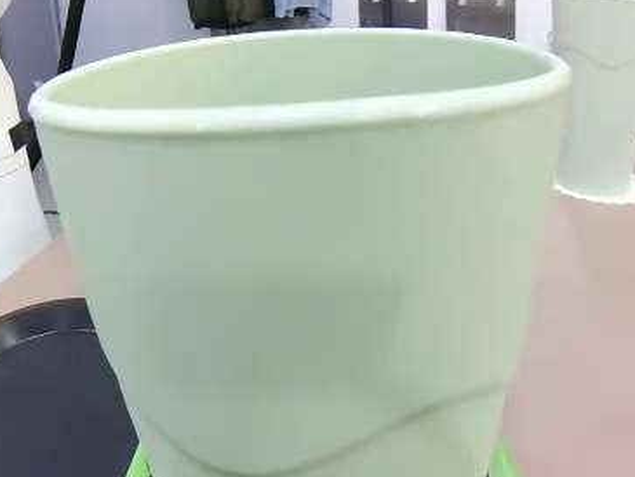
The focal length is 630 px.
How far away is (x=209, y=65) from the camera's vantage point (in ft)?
0.395

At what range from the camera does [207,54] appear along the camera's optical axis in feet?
0.393

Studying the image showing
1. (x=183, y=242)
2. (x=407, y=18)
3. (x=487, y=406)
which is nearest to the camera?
(x=183, y=242)

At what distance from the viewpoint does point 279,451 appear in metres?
0.078

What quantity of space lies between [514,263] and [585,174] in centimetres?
44.1

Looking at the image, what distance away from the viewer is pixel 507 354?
0.084 meters

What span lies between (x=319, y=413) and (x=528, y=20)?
12.878ft

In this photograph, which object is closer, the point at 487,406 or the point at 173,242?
the point at 173,242

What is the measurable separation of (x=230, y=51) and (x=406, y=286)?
0.074 meters

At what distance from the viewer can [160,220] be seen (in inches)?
2.48

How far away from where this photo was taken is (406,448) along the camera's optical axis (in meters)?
0.080

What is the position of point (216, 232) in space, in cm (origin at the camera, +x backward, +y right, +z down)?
(-6.2, -1.0, -0.1)

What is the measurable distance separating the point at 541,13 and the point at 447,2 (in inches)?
22.56

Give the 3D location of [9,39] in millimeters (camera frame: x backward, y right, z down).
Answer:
(-4174, -2272, -1519)

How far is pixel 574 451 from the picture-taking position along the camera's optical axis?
0.750 ft

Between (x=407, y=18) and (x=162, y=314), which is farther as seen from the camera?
(x=407, y=18)

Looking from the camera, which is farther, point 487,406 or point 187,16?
point 187,16

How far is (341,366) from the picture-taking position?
0.070m

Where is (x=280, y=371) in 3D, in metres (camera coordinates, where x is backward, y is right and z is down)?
(-0.071, -0.004, 0.015)

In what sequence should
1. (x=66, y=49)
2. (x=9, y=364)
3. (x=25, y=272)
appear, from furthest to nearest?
(x=66, y=49), (x=25, y=272), (x=9, y=364)

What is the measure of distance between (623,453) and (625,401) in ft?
0.112

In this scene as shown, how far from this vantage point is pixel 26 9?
4026mm

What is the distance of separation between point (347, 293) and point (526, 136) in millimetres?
26
